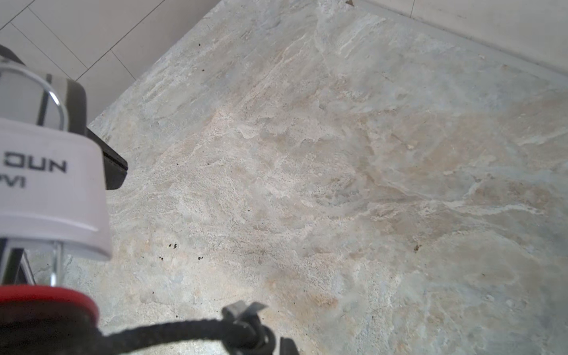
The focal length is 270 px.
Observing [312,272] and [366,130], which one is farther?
[366,130]

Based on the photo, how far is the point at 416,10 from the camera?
0.49 meters

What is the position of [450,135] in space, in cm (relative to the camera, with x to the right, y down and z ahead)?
(21.5, -4.8, 37.5)

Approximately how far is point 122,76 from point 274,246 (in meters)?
0.53

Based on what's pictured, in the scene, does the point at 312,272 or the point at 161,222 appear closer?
the point at 312,272

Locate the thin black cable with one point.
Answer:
(176,332)

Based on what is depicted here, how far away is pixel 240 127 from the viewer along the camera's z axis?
0.45 metres

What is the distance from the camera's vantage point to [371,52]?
46.5 cm

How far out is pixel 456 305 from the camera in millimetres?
288

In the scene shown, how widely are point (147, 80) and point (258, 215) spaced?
39.3 cm

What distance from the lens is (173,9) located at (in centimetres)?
61.7

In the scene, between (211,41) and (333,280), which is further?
(211,41)

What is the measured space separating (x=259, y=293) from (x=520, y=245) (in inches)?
11.53

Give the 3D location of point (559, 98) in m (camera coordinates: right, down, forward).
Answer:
(0.336, -0.088, 0.370)

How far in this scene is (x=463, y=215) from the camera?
1.073 feet

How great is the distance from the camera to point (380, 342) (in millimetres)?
284

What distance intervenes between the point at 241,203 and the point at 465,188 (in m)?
0.29

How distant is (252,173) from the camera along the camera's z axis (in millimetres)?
409
